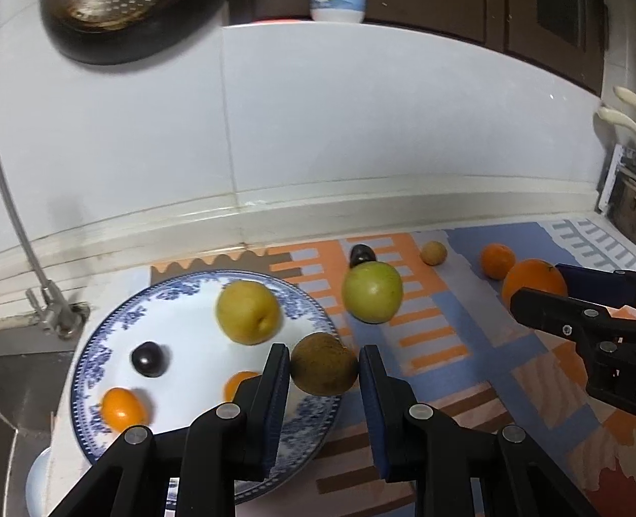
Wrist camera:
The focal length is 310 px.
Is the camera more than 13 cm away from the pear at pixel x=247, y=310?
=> yes
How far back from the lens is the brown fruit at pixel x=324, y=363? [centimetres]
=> 11.1 cm
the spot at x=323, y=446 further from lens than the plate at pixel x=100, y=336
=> no
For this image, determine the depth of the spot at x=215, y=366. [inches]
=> 8.4 in
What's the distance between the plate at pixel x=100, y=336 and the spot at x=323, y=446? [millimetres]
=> 207 mm
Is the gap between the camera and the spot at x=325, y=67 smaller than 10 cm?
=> no
